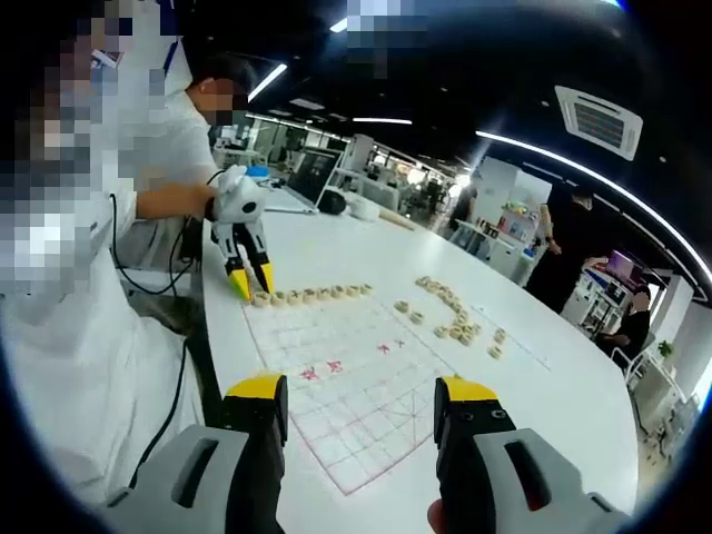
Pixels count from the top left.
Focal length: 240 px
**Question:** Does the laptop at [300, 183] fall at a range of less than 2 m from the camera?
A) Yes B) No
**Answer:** A) Yes

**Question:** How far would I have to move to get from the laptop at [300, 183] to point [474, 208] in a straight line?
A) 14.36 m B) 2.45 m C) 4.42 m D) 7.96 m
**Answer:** C) 4.42 m

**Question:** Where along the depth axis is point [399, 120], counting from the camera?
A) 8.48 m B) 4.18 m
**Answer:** B) 4.18 m

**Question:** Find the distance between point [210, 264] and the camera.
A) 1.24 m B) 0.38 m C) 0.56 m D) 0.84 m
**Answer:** B) 0.38 m

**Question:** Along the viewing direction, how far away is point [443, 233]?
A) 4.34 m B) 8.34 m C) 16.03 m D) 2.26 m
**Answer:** A) 4.34 m

